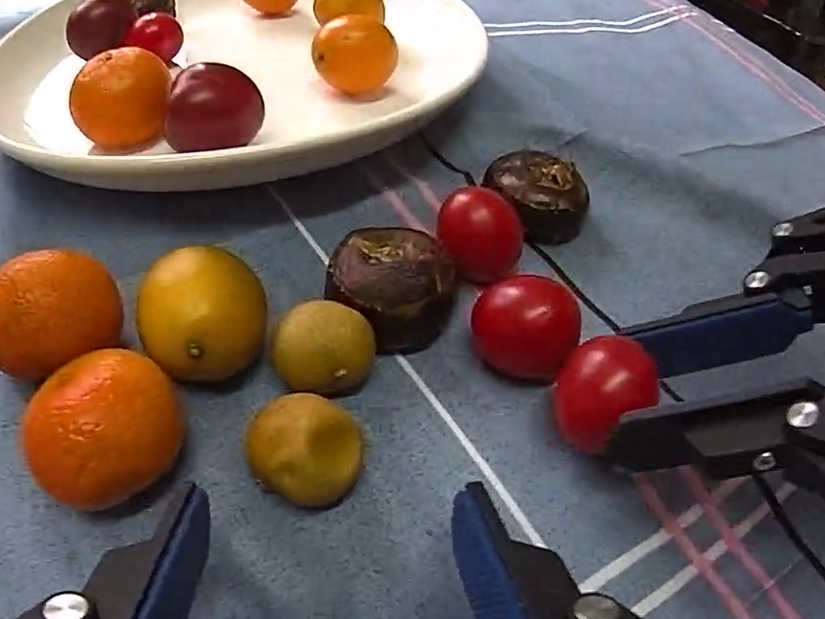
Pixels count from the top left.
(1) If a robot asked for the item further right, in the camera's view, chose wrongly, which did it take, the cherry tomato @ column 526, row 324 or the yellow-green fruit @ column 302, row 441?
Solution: the yellow-green fruit
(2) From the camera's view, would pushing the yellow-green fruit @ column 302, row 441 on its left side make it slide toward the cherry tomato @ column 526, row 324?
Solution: yes
